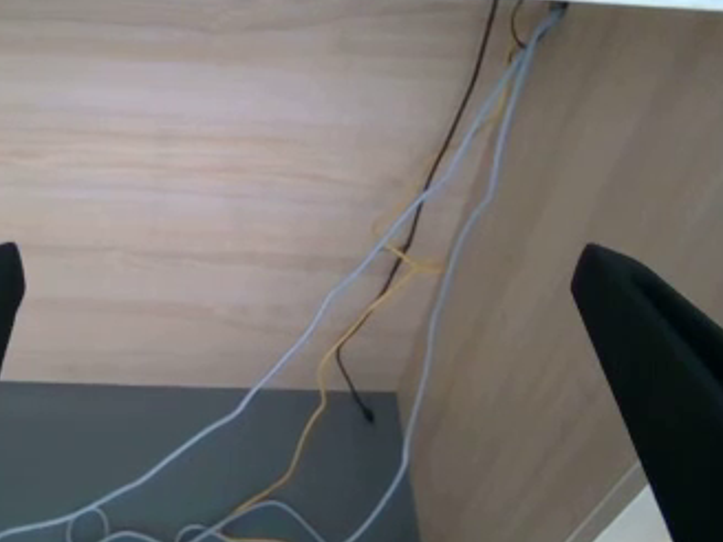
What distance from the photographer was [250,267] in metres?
1.05

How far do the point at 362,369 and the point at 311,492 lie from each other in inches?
8.33

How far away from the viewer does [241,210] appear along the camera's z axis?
38.49 inches

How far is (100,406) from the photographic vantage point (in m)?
1.16

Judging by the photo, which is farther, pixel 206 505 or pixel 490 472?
pixel 206 505

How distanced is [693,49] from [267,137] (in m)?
0.47

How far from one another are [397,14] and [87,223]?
1.549ft

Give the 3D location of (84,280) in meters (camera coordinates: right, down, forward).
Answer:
(-0.396, 0.016, 1.034)

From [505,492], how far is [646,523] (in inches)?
8.72

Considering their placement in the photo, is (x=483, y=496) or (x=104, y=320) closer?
(x=483, y=496)

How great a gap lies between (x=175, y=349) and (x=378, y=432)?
1.152ft

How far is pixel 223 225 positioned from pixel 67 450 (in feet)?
1.45

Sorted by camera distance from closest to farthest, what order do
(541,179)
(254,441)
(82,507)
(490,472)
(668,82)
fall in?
(668,82) → (541,179) → (490,472) → (82,507) → (254,441)

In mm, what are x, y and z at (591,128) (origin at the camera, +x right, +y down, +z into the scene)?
(205, -127, 729)

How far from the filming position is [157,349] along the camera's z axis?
1.15 meters

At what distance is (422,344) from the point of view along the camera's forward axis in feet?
3.80

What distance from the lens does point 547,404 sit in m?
0.78

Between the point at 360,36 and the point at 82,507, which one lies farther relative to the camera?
the point at 82,507

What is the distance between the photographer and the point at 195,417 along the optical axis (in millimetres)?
1177

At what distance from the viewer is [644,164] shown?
0.65m

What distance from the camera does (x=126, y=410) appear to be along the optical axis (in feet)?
3.81

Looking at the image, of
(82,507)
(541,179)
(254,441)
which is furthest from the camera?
(254,441)

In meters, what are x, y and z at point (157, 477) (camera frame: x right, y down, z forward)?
(-0.308, 0.314, 1.098)
